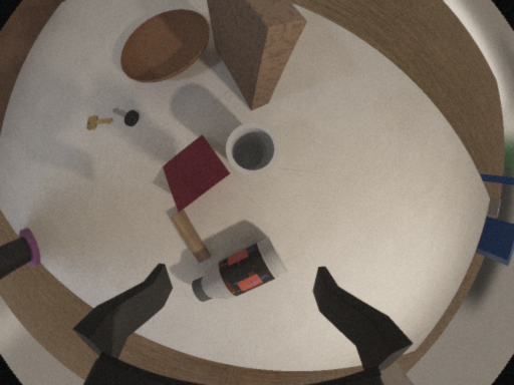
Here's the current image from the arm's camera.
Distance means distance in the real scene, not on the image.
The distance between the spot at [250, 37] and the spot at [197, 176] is 136 mm.
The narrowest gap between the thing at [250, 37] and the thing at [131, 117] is 126 mm.
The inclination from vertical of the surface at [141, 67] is 47 degrees.
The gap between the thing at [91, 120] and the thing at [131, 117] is 8 mm.
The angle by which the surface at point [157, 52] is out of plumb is 89 degrees.
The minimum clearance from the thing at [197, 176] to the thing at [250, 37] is 62 mm.
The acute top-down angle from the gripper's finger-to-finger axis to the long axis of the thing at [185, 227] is 63 degrees.
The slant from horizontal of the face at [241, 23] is 90 degrees.
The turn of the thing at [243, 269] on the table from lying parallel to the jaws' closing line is 28 degrees.
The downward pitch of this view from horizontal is 81 degrees.
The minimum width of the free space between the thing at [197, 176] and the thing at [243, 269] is 73 mm.
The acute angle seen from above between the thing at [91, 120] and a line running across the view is 5 degrees.
